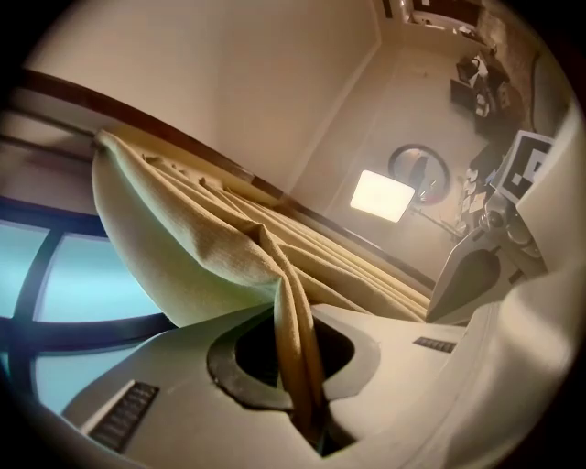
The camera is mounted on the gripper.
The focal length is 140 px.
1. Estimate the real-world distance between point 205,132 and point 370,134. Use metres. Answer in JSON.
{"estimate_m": 1.88}
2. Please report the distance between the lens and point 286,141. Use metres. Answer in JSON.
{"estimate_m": 1.42}
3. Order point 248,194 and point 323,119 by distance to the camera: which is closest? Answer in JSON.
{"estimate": "point 248,194"}
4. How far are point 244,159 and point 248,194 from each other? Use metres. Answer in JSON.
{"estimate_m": 0.56}
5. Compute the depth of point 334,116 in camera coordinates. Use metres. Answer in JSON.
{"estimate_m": 1.69}
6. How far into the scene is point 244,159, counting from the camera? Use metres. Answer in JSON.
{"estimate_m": 1.18}
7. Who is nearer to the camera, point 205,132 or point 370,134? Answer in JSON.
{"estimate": "point 205,132"}
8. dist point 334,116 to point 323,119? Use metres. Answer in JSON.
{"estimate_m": 0.25}
